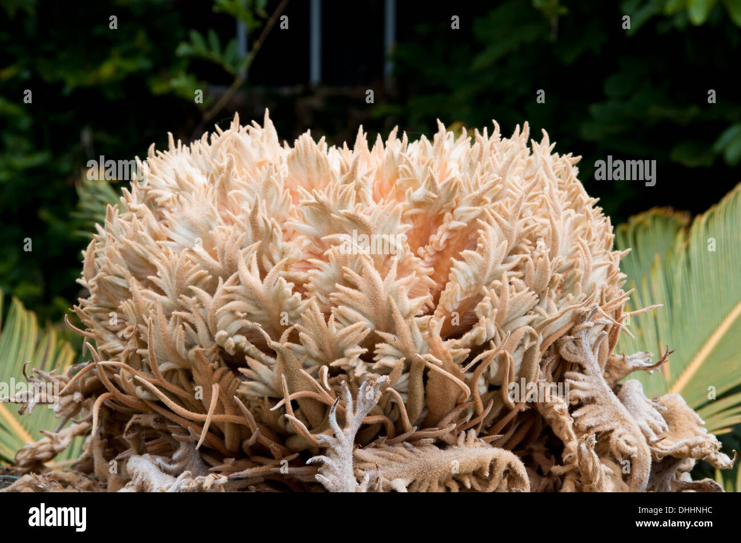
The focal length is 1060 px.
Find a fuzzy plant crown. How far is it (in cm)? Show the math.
Location: (362, 319)
Edges: (82, 303), (647, 355)
Apparent size = sqrt((647 - 82)**2 + (355 - 303)**2) = 567 px
Real size ~ 36.0 cm
Depth = focal length * real size / apparent size = 1060 * 36.0 / 567 = 67.3 cm
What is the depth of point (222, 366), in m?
0.665
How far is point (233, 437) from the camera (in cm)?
67.6
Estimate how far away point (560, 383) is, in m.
0.695
